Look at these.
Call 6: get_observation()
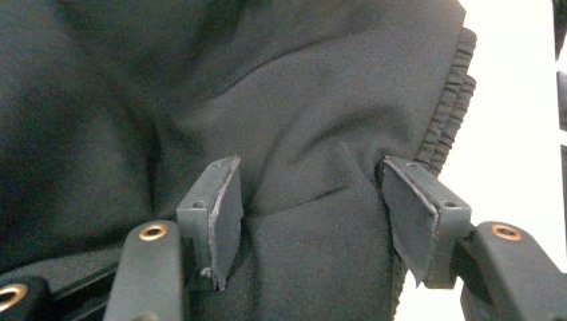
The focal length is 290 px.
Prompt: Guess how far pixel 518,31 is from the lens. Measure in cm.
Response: The camera is 20.4 cm from pixel 518,31.

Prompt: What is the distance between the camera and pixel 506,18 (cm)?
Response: Its depth is about 21.1 cm.

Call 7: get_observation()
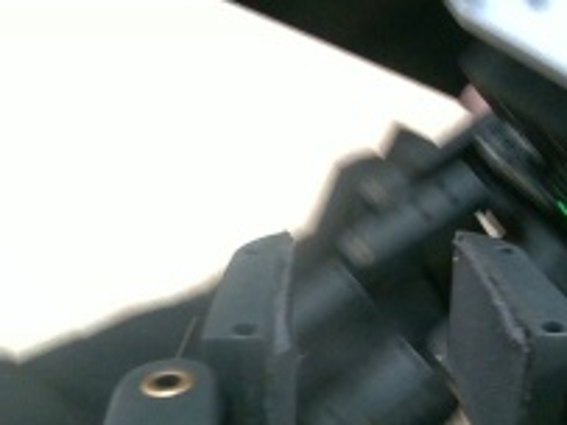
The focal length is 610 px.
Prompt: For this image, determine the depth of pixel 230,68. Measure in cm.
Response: Estimated at 46.5 cm.

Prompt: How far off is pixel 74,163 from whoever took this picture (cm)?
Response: Estimated at 34.7 cm.

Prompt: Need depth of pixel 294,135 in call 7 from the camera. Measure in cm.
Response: Somewhere near 41.4 cm.

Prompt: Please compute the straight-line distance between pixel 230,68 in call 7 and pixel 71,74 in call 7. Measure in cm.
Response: Looks like 11.4 cm.

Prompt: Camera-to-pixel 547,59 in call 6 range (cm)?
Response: Close to 19.1 cm.

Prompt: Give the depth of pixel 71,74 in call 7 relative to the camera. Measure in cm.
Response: Close to 41.7 cm.

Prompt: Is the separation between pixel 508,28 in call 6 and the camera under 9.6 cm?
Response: No

